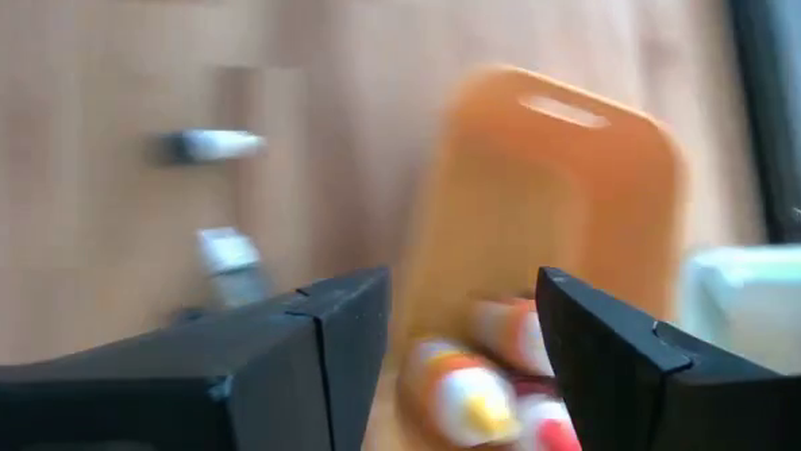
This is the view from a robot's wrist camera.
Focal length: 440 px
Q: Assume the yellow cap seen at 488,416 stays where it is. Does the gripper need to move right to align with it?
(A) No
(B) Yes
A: (B) Yes
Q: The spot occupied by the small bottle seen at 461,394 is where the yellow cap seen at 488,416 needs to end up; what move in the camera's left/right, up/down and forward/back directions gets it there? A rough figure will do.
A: left 0.01 meters; up 0.01 meters; forward 0.01 meters
